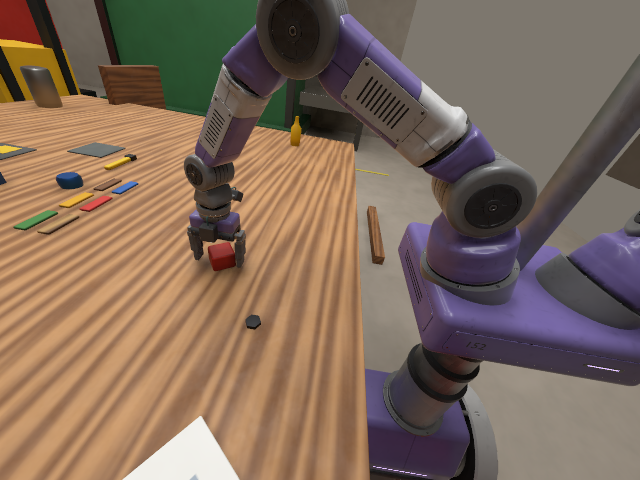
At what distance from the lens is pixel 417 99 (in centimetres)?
29.6

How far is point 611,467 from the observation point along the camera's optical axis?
3.572ft

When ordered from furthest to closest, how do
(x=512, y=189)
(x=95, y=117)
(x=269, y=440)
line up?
(x=95, y=117) → (x=269, y=440) → (x=512, y=189)

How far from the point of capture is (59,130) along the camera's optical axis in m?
1.203

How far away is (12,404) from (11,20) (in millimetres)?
5178

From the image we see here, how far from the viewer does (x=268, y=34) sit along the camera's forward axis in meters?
0.283

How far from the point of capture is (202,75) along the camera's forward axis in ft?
13.099

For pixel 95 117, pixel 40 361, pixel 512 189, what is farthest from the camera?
pixel 95 117

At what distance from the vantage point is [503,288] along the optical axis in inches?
15.59

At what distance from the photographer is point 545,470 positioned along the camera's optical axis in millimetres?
1045

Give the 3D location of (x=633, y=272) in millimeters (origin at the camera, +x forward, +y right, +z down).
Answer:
(393, 489, 51)

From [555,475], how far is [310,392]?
1359 mm

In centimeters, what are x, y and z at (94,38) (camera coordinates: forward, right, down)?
(516.2, -462.0, -412.9)

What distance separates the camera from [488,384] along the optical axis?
4.308 feet

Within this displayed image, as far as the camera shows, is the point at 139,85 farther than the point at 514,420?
Yes

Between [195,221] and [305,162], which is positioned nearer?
[195,221]

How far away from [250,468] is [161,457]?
117 mm

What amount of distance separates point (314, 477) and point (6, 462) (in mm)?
381

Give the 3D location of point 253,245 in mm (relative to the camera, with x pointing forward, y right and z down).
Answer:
(718, -190, 16)

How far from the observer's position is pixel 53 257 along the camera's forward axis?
577mm

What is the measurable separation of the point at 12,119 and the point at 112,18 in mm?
3937

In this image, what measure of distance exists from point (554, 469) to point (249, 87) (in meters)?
1.737
